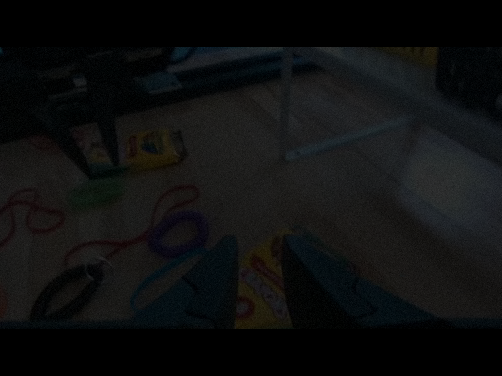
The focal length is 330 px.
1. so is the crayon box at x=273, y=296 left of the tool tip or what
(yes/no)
no
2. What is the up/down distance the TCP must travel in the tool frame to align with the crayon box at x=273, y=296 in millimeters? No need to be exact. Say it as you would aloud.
down: ninety-five millimetres
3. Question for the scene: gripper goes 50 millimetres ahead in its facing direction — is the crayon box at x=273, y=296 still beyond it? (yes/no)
yes
